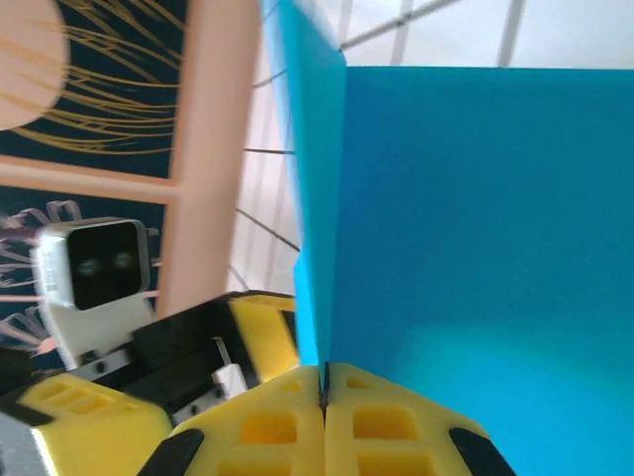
[request] If I'm looking through this camera, how far away is the spot at pixel column 160, row 172?
(A) 65.6 centimeters (B) 104.8 centimeters
[reply] A
[request] Pick the farther one: the spot at pixel column 507, row 196 or the spot at pixel column 120, row 143.
(A) the spot at pixel column 120, row 143 (B) the spot at pixel column 507, row 196
[reply] A
[request] what depth is the spot at pixel column 400, row 161 at
(A) 5.2 centimeters (B) 9.0 centimeters (C) 15.6 centimeters (D) 27.1 centimeters
[reply] C
[request] Pick the nearer of the spot at pixel column 568, row 59 and the spot at pixel column 244, row 71.
(A) the spot at pixel column 568, row 59 (B) the spot at pixel column 244, row 71
[reply] A
[request] Please tell me the depth of the spot at pixel column 458, row 32 as seen from the camera.
(A) 10.9 centimeters (B) 49.4 centimeters (C) 23.2 centimeters (D) 105.3 centimeters
[reply] C
[request] How much distance lies between the spot at pixel column 458, row 32 and the spot at pixel column 244, row 71, point to point?
(A) 93.7 centimeters (B) 50.6 centimeters (C) 27.4 centimeters (D) 14.8 centimeters
[reply] B
